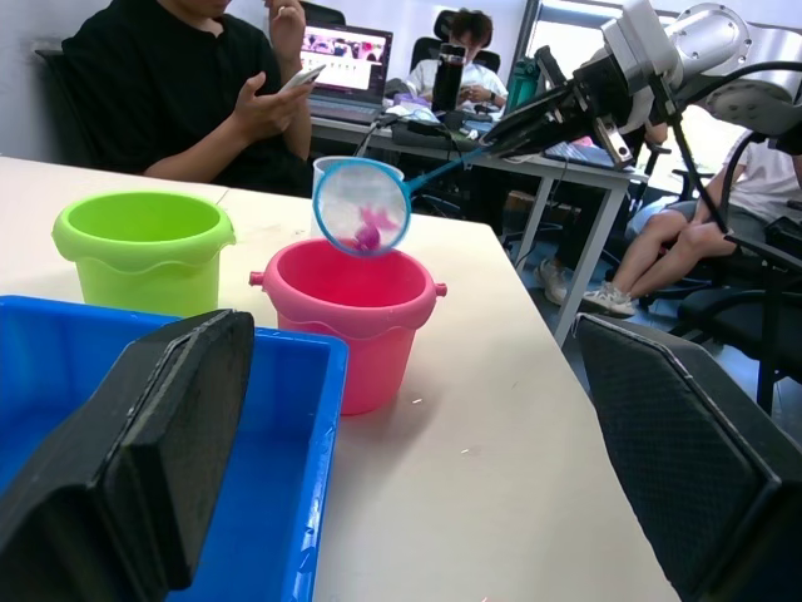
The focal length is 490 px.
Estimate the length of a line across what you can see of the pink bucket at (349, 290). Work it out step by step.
Actual size ~ 10.9 cm
Edge pixels: (312, 239), (405, 366)
Size in the image = sqrt((405 - 312)**2 + (366 - 239)**2) = 157 px
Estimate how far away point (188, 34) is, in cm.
87.6
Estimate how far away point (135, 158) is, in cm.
87.1
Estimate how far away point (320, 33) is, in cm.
132.9
